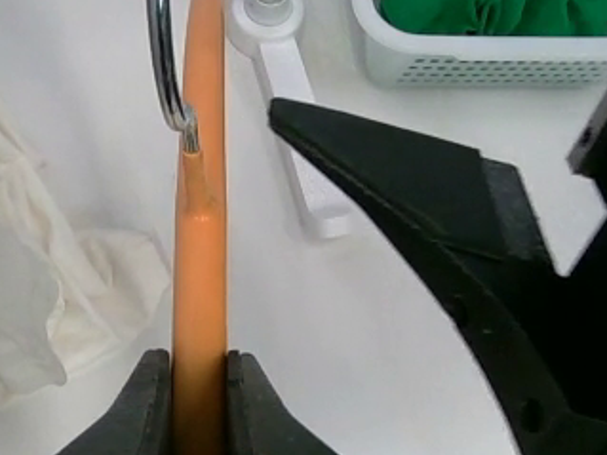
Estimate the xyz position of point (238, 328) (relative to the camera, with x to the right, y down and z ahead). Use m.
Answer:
(-0.044, 0.068, 0.498)

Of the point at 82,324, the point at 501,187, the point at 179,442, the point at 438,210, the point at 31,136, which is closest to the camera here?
the point at 179,442

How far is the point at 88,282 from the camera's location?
0.473 m

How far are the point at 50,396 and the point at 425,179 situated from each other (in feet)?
1.119

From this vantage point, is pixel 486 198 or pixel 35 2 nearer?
pixel 486 198

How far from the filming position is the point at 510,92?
0.607 m

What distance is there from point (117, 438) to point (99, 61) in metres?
0.508

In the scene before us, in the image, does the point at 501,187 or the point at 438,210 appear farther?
the point at 501,187

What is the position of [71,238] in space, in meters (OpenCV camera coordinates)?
(-0.153, 0.007, 0.475)

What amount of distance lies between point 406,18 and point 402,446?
11.69 inches

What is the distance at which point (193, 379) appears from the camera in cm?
13.5

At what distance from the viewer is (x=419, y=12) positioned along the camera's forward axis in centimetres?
53.5

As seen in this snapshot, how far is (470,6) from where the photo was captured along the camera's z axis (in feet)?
1.653

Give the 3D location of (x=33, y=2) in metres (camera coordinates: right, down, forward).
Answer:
(-0.211, -0.175, 0.567)

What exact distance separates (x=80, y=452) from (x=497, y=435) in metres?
0.456

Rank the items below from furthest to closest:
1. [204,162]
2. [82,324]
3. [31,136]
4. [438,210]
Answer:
[31,136] → [82,324] → [438,210] → [204,162]

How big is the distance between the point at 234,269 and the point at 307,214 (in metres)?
0.063

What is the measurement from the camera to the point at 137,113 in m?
0.546

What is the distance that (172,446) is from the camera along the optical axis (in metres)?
0.126

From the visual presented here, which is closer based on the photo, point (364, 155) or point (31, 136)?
point (364, 155)

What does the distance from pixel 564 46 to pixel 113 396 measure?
36.6 cm

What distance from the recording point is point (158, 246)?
20.08 inches

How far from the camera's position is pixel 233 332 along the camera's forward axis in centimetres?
49.6
